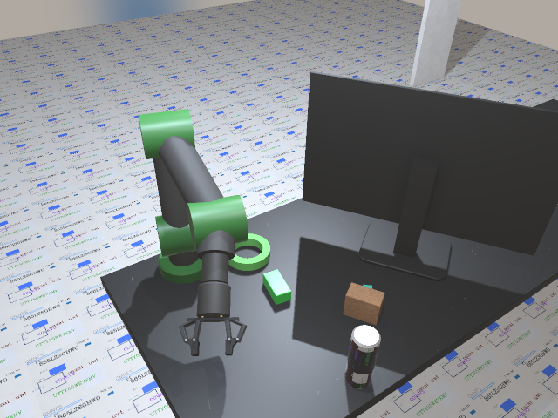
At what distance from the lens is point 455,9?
3736mm

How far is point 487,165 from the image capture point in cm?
107.8

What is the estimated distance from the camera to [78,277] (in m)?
2.192

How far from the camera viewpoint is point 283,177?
2.864 m

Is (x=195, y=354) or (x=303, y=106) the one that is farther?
(x=303, y=106)

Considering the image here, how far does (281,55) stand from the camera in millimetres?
4432

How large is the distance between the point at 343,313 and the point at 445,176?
0.388m

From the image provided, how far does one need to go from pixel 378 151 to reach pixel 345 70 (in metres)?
3.203

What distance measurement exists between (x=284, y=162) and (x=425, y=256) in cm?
180.7

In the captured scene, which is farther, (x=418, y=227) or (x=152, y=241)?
(x=152, y=241)

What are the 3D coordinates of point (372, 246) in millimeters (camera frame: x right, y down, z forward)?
(243, 98, 1289)

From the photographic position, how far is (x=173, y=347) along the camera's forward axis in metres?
1.036

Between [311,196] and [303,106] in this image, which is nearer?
[311,196]

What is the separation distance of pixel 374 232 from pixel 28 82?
137.72 inches

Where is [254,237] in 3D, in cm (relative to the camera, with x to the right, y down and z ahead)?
(-6.4, 7.3, 128.7)

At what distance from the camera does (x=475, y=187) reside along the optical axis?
1118mm

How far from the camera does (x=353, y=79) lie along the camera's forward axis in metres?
1.078
